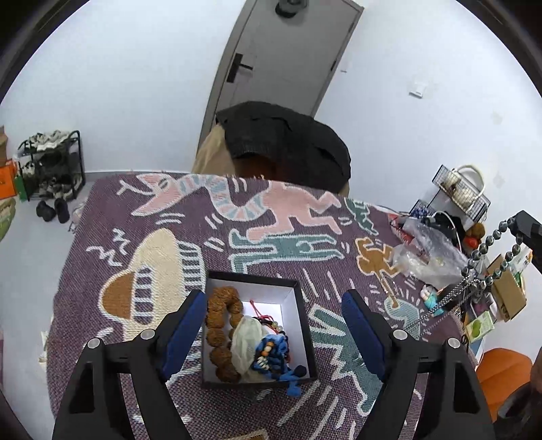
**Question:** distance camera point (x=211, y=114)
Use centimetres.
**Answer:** 131.0

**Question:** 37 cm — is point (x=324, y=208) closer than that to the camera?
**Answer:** No

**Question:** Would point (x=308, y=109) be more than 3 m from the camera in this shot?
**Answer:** No

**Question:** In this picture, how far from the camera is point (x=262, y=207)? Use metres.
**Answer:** 0.416

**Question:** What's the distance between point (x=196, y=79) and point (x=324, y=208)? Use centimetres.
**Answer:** 133.8

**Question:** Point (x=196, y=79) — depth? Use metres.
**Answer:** 1.071

